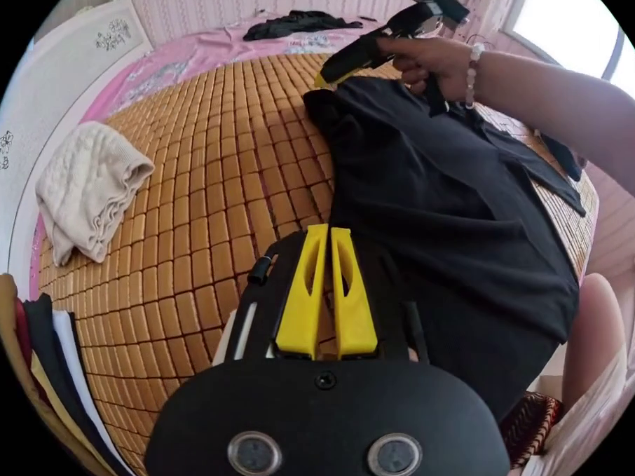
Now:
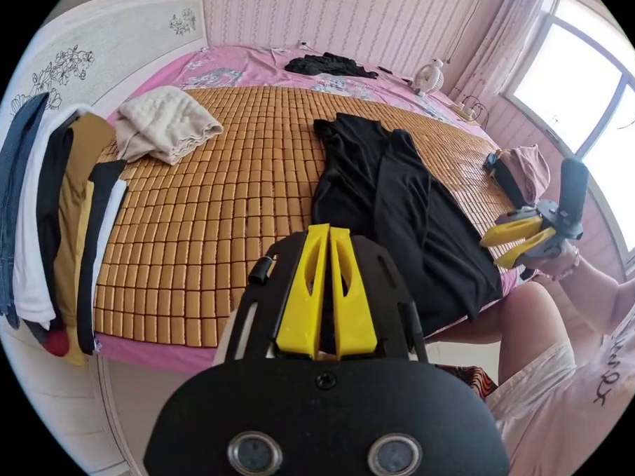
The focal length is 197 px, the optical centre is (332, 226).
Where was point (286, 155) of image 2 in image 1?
[269, 184]
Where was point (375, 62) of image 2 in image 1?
[352, 12]
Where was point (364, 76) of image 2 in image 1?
[348, 26]
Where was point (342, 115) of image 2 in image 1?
[345, 79]
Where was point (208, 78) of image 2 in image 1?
[148, 83]
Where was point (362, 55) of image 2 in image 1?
[335, 6]
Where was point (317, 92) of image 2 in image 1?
[295, 55]
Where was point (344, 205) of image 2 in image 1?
[412, 280]
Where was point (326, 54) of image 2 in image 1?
[292, 12]
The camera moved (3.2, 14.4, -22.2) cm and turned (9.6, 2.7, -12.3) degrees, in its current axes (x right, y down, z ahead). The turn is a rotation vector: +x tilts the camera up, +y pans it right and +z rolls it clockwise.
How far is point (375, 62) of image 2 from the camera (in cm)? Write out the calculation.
Same point in image 1: (352, 12)
Lens distortion: too large to triangulate
Depth by eye ≈ 158.9 cm
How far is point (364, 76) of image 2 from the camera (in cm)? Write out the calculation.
Same point in image 1: (348, 26)
Lens distortion: too large to triangulate
Depth by eye ≈ 112.6 cm
